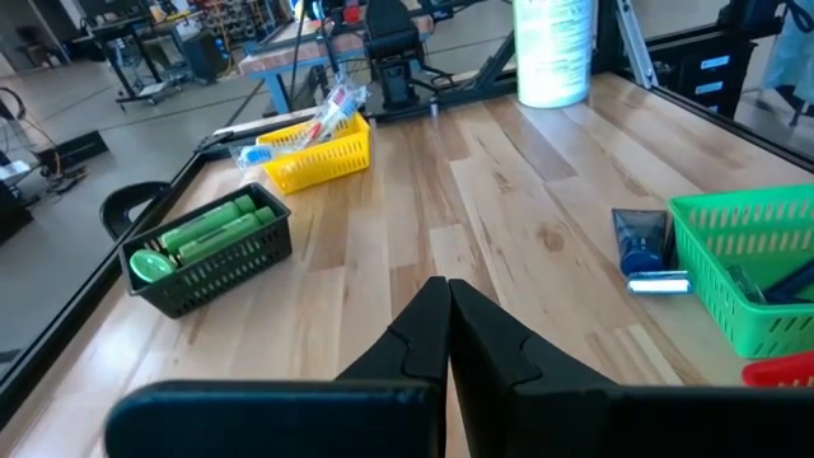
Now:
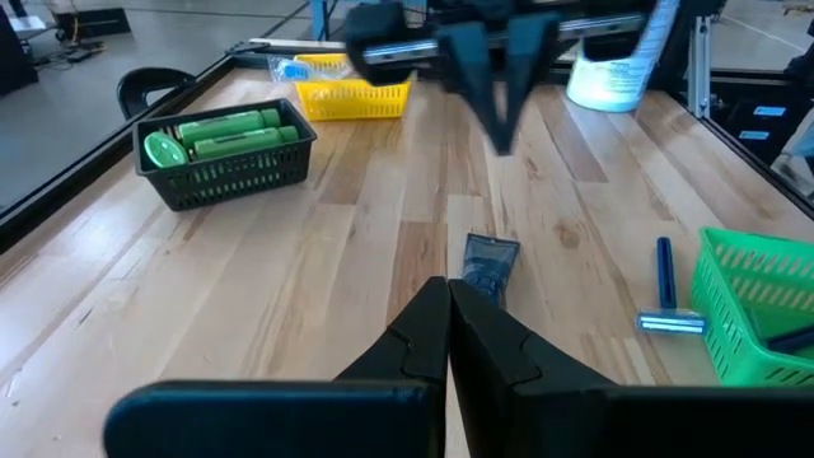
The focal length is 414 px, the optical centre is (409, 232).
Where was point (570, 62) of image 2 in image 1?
[514, 70]
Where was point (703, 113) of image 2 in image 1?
[652, 83]
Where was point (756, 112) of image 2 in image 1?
[703, 67]
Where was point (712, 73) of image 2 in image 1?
[648, 43]
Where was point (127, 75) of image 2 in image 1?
[107, 200]
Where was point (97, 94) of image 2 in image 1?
[89, 217]
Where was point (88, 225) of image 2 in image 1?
[96, 355]
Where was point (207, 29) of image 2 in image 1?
[178, 128]
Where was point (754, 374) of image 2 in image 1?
[757, 332]
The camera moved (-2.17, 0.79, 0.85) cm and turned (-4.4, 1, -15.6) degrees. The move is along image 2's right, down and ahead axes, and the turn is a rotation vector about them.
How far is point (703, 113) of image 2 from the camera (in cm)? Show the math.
In image 1: (652, 83)
Lens distortion: small
Corrected for the turn = (652, 83) rotated by (4.4, -1, 15.6) degrees = (684, 120)
Disparity in x = 684 - 703 = -19 px
Pixels from centre = 684 - 409 = 275 px
Depth = (focal length · move right - pixels from centre · move ahead) / disparity = (414 · (-2.17) - 275 · 0.85) / (-19) = (-898.38 - 233.75) / (-19) = -1132.13 / (-19) = 59.6 cm
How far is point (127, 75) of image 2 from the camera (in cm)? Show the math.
In image 1: (107, 200)
Lens distortion: small
Corrected for the turn = (107, 200) rotated by (4.4, -1, 15.6) degrees = (115, 84)
Disparity in x = 115 - 127 = -12 px
Pixels from centre = 115 - 409 = -294 px
Depth = (focal length · move right - pixels from centre · move ahead) / disparity = (414 · (-2.17) - (-294) · 0.85) / (-12) = (-898.38 - (-249.9)) / (-12) = -648.48 / (-12) = 54.0 cm
